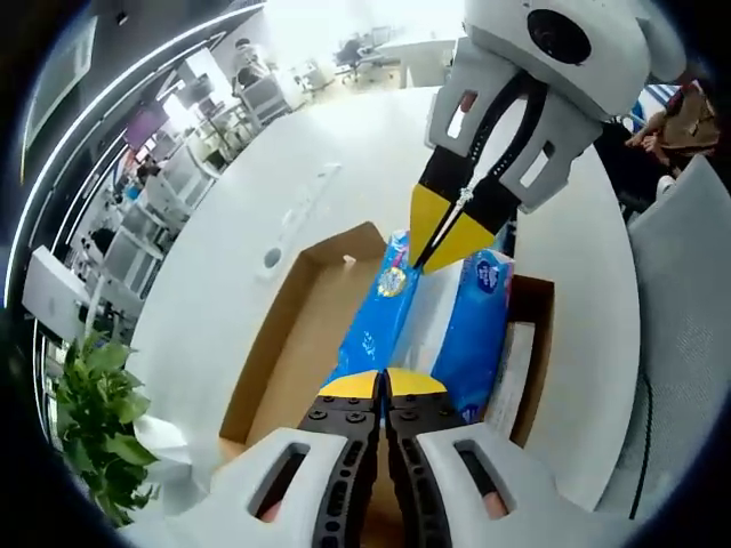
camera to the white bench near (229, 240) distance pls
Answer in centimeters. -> I'd estimate 49.8 cm.
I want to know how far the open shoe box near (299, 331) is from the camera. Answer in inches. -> I'd say 11.8 in.
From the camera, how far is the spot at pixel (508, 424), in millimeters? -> The depth is 141 mm.
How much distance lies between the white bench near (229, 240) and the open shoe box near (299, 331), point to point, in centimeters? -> Close to 35.1 cm.
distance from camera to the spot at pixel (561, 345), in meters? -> It's roughly 0.205 m from the lens.
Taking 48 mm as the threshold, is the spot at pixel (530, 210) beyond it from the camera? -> yep
